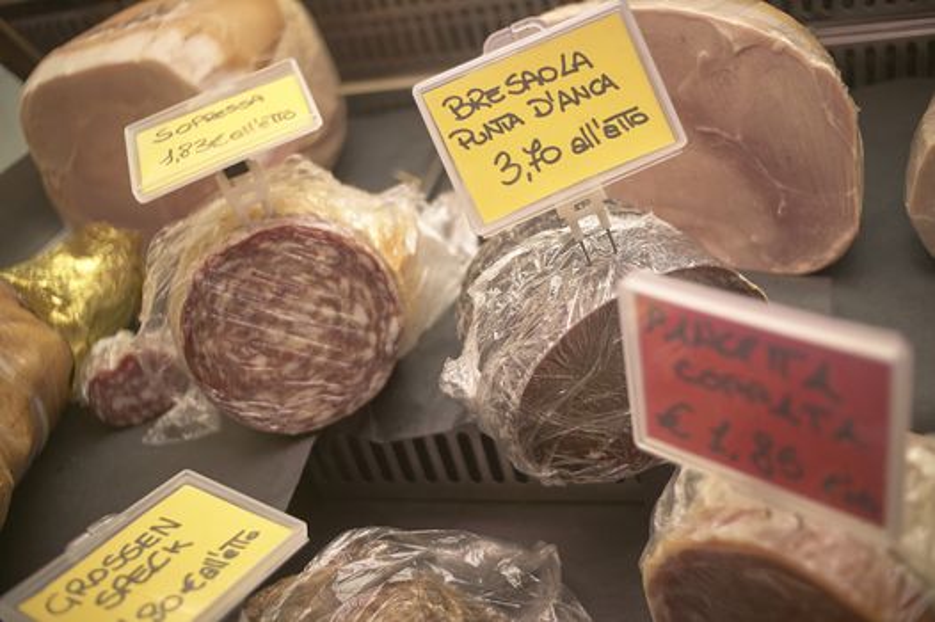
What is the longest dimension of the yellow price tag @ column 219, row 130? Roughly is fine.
95mm
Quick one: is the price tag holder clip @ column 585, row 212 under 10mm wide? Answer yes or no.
No
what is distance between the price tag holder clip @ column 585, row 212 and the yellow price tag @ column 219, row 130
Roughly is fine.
189mm
